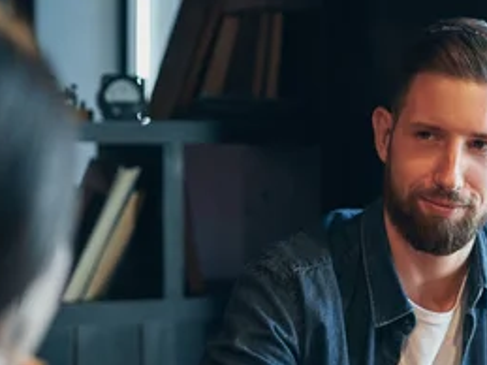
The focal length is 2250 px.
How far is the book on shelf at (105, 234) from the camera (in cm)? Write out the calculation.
Edges: (133, 166), (73, 302)
Real size ≈ 20.9 cm
Size in pixels = √((133 - 73)² + (302 - 166)²) = 149 px
Distance = focal length · real size / size in pixels = 2250 · 20.9 / 149 = 315.6 cm
